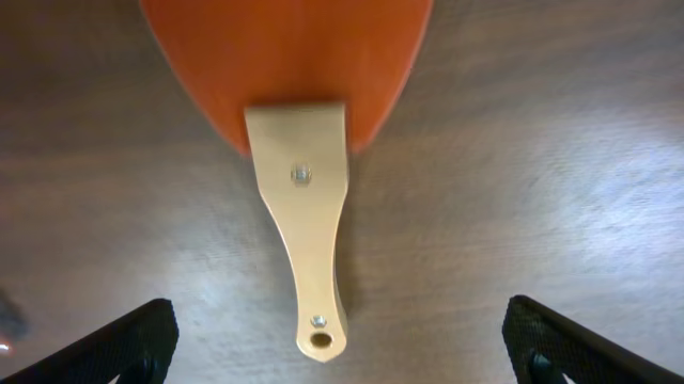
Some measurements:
**Question:** Reading the picture as a north-up map, is the handle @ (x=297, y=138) further north than the orange blade?
**Answer:** no

**Question:** Turn the image a quarter turn anticlockwise: which of the handle or the orange blade is then nearer the right-hand edge?
**Answer:** the handle

